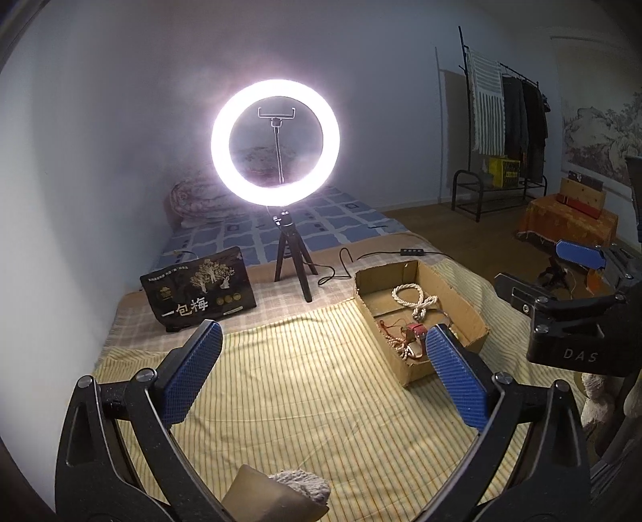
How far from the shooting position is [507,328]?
38.0 cm

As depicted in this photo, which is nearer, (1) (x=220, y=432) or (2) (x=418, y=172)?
(1) (x=220, y=432)

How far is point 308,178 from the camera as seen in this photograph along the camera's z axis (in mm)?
492

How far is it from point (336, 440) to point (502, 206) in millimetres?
2590

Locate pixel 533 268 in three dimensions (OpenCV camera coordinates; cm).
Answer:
(125.9, 9.0, 107.2)

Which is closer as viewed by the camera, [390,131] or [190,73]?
[190,73]

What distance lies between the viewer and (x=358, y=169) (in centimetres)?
184.8

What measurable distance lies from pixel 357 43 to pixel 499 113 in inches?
53.19

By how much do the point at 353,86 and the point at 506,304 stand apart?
1.757m

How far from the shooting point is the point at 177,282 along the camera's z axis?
45.2 cm

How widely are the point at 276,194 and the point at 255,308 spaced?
0.837 ft

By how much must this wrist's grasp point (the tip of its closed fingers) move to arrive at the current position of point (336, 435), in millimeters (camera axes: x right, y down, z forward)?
(20, 211, 139)

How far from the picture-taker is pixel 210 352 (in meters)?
0.100

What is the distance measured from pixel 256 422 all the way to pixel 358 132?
6.165ft

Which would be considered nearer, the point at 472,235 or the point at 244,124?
the point at 244,124

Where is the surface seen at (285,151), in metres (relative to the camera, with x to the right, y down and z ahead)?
(-0.073, -0.206, 0.467)

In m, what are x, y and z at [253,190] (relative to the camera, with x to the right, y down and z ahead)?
(-0.130, -0.120, 0.455)

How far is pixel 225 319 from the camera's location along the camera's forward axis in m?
0.507

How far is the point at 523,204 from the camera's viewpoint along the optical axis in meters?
2.044

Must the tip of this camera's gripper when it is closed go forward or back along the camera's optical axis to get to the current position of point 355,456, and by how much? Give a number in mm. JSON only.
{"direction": "forward", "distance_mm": 106}

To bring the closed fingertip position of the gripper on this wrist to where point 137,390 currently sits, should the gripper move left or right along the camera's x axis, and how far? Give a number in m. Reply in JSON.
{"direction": "left", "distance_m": 0.061}

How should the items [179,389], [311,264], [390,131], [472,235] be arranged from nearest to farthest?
[179,389] → [311,264] → [472,235] → [390,131]

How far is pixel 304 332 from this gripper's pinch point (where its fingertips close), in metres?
0.347

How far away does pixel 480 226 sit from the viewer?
5.378 ft

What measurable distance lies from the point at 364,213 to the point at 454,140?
163.1 cm

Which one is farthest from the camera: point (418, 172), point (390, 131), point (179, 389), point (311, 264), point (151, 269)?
point (418, 172)

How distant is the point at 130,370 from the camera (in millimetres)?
346
